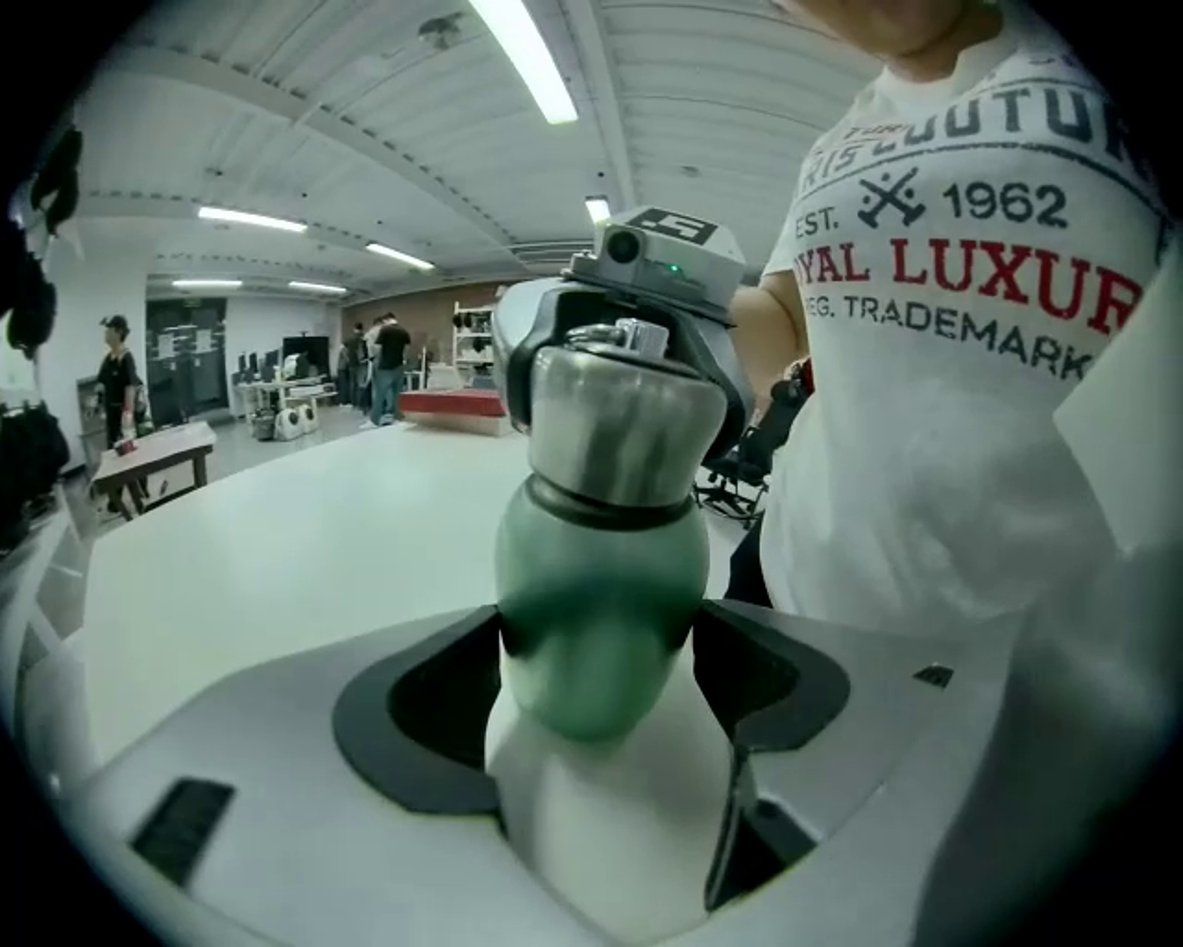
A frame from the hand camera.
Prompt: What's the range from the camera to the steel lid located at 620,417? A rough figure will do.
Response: 3 inches.

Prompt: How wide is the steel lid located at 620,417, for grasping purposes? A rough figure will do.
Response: 2 inches.

